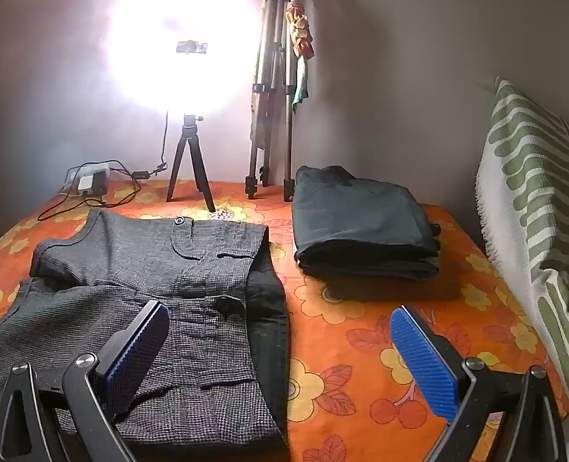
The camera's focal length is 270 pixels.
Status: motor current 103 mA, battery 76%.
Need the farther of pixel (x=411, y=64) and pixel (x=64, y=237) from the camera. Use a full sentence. Of pixel (x=411, y=64) and pixel (x=64, y=237), the one farther from the camera is pixel (x=411, y=64).
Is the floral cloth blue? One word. No
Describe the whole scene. A grey textured garment and a folded dark fabric item lie on an orange floral cloth, with a gripper's fingers in the foreground. Behind them are a small black tripod, the legs of a taller tripod, some cables and a bright light against a plain wall. A green and white striped fabric item leans at the right.
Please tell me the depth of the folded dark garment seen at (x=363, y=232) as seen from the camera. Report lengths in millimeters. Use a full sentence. The depth at the folded dark garment seen at (x=363, y=232) is 391 mm.
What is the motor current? The motor current is 103 mA.
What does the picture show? Two gripper fingers reach over an orange floral cloth holding folded dark fabric items, with tripods and a bright light behind.
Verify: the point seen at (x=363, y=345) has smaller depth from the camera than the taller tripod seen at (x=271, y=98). yep
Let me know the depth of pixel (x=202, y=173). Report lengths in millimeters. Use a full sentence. Pixel (x=202, y=173) sits 526 mm from the camera.
